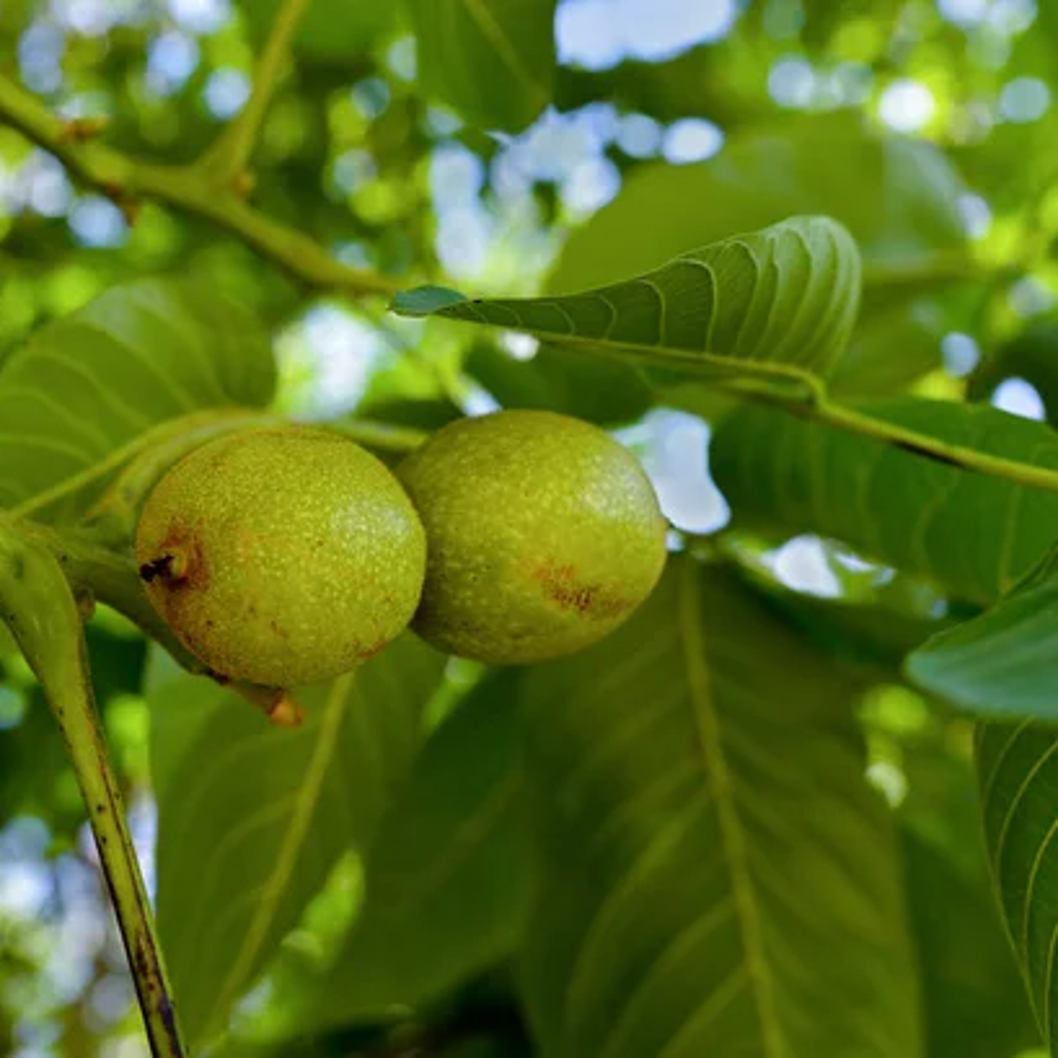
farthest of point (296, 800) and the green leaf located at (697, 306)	point (296, 800)
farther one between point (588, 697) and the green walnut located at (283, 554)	point (588, 697)
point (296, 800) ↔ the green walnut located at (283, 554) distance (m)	0.113
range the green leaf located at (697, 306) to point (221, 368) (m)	0.105
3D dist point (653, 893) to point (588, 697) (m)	0.037
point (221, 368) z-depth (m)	0.377
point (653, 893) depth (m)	0.387
